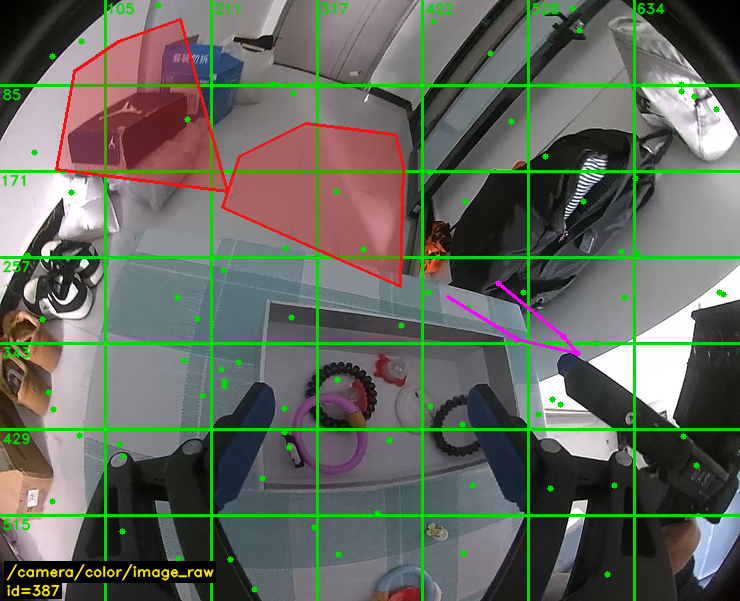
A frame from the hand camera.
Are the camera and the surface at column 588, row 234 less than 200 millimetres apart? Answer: No
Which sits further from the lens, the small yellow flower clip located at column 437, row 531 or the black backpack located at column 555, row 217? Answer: The black backpack
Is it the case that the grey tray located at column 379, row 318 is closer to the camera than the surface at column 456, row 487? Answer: Yes
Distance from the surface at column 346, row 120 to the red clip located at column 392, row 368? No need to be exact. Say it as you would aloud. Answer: One thousand five hundred seventy-one millimetres
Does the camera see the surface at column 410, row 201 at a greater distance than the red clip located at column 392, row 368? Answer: Yes
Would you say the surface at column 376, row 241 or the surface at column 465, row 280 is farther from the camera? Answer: The surface at column 376, row 241
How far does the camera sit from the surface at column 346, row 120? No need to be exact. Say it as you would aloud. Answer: One thousand three hundred eleven millimetres
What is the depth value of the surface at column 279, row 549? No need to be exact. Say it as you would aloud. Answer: One hundred thirty-four millimetres
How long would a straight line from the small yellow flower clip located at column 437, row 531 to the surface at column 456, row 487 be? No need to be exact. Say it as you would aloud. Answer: Forty-five millimetres
